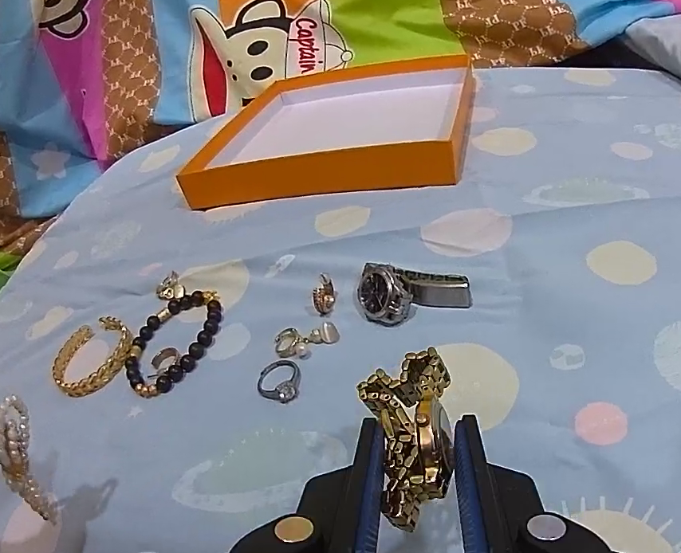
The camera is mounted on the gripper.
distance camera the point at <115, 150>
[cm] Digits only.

67.0

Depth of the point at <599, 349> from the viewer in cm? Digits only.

17.8

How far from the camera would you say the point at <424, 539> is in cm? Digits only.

14.3

